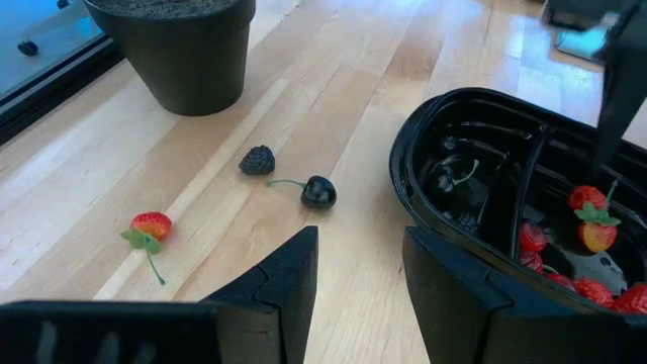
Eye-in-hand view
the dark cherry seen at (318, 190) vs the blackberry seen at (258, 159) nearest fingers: The dark cherry
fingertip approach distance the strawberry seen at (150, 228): 3.5 inches
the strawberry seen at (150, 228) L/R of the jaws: Left
